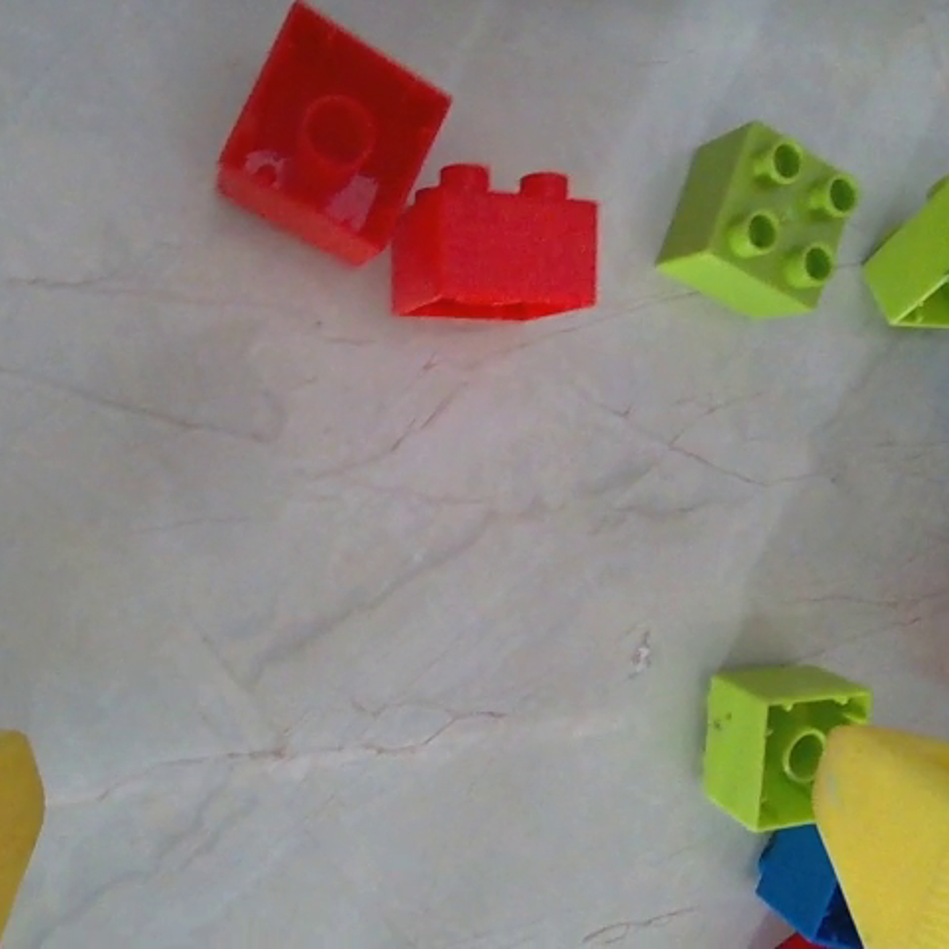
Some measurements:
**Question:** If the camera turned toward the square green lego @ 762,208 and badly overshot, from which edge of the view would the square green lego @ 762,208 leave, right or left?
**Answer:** left

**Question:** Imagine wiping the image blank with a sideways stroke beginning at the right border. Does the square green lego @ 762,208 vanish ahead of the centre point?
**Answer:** yes

